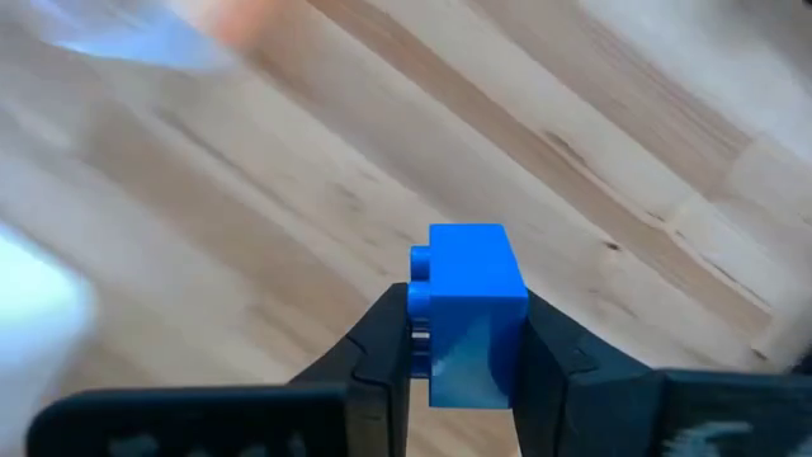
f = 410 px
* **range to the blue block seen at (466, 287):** 8.4cm.
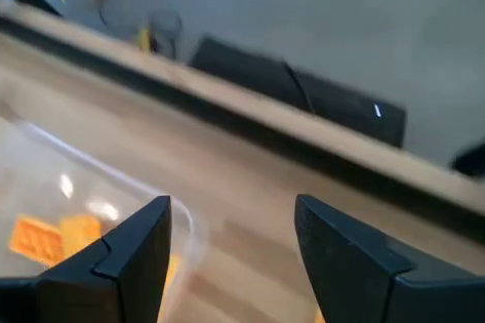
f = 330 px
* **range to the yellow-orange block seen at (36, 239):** 31.9cm.
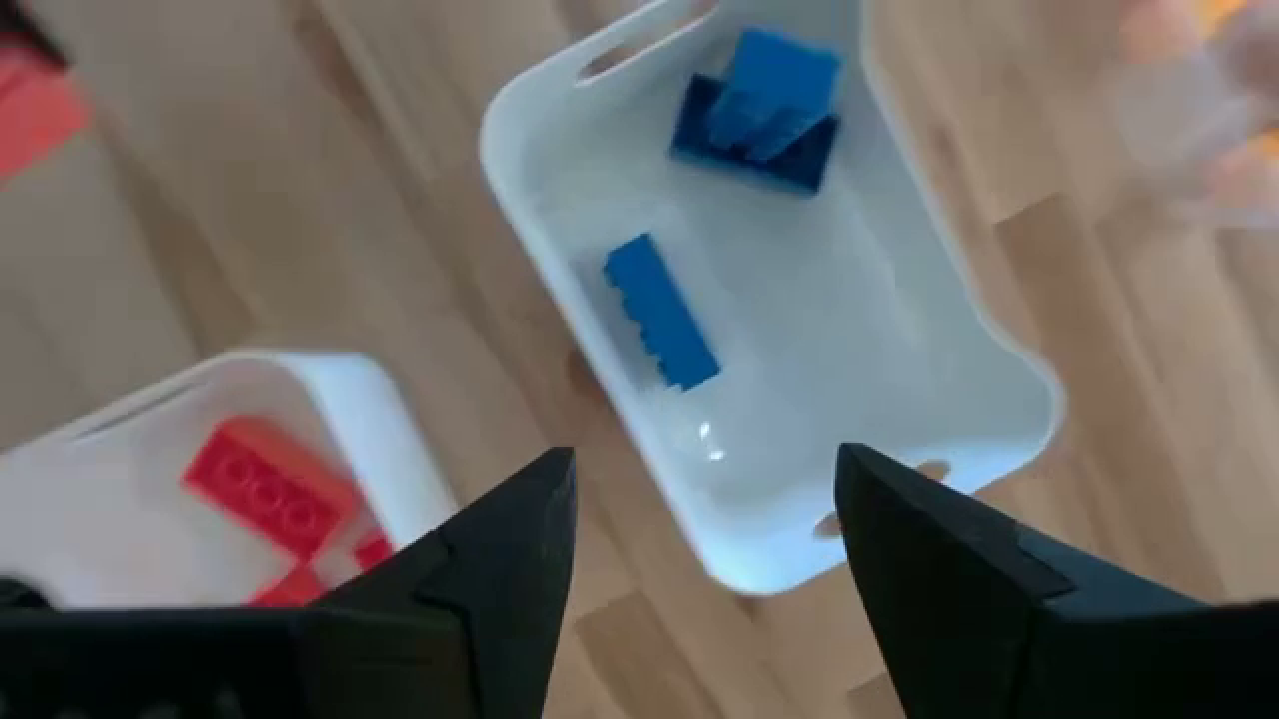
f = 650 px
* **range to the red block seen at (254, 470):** 27.0cm.
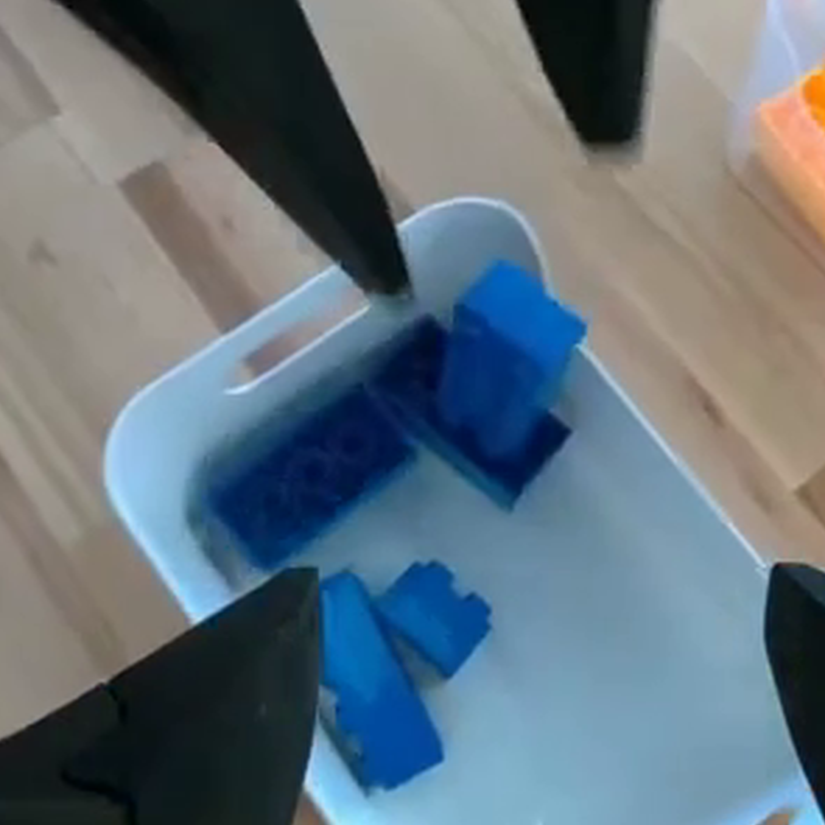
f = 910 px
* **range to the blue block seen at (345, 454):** 29.9cm.
